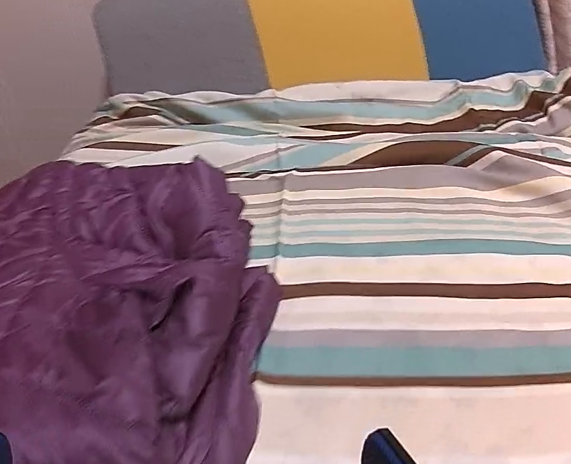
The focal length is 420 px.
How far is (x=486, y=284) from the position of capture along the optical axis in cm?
29.8

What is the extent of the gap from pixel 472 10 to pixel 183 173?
0.973 metres

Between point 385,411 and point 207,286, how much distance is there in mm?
123

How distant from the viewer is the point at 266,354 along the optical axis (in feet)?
0.870

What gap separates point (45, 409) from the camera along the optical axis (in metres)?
0.134

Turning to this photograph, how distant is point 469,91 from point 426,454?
34.82 inches

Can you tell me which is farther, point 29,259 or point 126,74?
point 126,74

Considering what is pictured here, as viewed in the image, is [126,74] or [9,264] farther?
[126,74]

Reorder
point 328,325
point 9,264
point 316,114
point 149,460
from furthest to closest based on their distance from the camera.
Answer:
point 316,114 → point 328,325 → point 9,264 → point 149,460

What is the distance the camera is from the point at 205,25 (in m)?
0.895

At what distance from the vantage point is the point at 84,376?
0.477 ft

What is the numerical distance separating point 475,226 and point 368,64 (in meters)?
0.676

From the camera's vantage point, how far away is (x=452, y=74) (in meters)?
0.923

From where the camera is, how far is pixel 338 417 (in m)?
0.219

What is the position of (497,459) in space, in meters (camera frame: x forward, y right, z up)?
(0.183, 0.121, -0.109)

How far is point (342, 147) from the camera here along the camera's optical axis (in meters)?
0.541

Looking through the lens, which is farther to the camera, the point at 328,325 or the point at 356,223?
the point at 356,223

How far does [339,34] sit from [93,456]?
0.959 meters

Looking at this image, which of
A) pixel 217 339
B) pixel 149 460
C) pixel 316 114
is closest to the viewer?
pixel 149 460

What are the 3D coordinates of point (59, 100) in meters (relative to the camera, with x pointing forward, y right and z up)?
(1.260, -0.733, 0.485)

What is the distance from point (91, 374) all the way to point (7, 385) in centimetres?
4.2

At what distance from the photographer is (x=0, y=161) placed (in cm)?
136.6

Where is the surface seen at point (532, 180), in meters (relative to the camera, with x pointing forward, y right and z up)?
(0.385, 0.258, 0.065)
